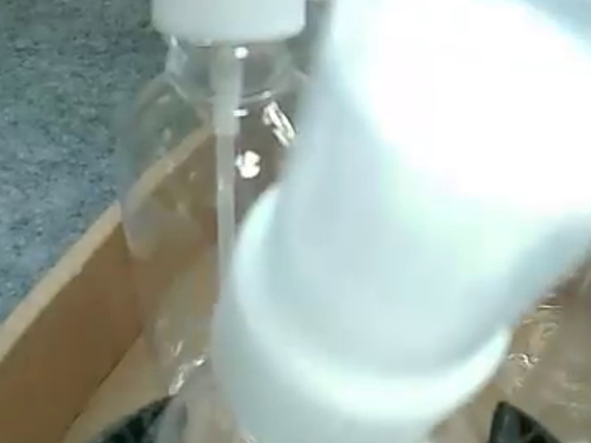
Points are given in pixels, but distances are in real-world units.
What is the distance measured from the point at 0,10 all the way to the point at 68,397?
0.22 meters

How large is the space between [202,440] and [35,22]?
272mm

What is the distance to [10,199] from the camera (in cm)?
24.1

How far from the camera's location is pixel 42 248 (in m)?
0.23

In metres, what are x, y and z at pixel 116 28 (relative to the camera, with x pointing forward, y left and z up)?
(0.317, 0.075, 0.080)

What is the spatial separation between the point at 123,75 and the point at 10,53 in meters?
0.05

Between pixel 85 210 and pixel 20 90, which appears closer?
pixel 85 210

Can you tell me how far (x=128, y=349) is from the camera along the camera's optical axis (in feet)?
0.61

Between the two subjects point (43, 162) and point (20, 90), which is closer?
point (43, 162)

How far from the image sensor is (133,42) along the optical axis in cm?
30.9

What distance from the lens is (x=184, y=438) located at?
0.303 ft

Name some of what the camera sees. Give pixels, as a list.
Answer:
- bottle (378, 260)

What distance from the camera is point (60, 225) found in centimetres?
23.3

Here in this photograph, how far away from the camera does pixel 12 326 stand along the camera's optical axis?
0.476 feet

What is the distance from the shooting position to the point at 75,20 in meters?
0.32

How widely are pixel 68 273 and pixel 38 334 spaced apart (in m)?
0.01

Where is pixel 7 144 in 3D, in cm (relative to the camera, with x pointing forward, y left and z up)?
(26.0, 10.1, 2.7)
